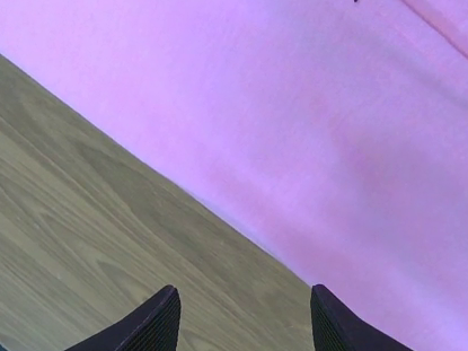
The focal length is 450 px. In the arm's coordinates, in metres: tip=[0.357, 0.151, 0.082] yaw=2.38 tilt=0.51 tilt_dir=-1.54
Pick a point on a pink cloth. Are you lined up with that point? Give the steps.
Pink cloth: pixel (400, 126)
Spot straight below the gripper: (295, 221)
Error right in the image ≈ 0.038 m
Error up in the image ≈ 0.046 m
Image right, in the arm's axes = (cos(yaw), sin(yaw)) = (cos(2.38), sin(2.38)) = (-0.724, 0.690)
Image up, in the arm's axes = (-sin(yaw), cos(yaw)) = (-0.690, -0.724)
Move = error right × image right + error up × image up = 0.038 × (-0.724, 0.690) + 0.046 × (-0.690, -0.724) = (-0.059, -0.007) m
New position = tip + move = (0.357, 0.151) + (-0.059, -0.007) = (0.298, 0.144) m
Distance to move = √((-0.059)² + (-0.007)²) = 0.059 m
Lined up (within 0.02 m)? 0.059 ≥ 0.02, so no
